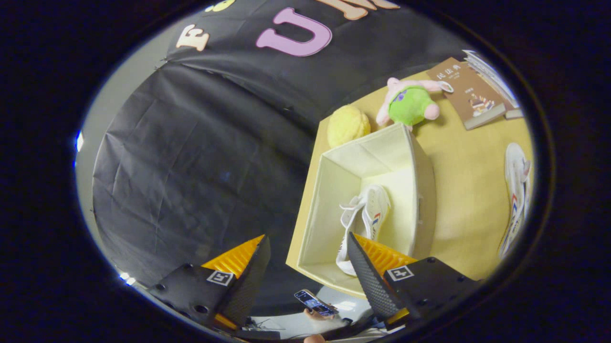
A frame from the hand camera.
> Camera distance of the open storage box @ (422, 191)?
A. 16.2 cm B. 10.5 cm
A.
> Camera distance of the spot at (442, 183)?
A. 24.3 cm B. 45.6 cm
A.
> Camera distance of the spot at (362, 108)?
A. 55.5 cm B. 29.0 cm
A.
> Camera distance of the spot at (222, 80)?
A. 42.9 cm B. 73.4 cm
B.
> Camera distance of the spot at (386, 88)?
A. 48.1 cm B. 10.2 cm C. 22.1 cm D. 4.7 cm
A.
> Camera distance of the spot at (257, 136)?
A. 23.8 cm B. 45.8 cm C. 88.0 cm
C.
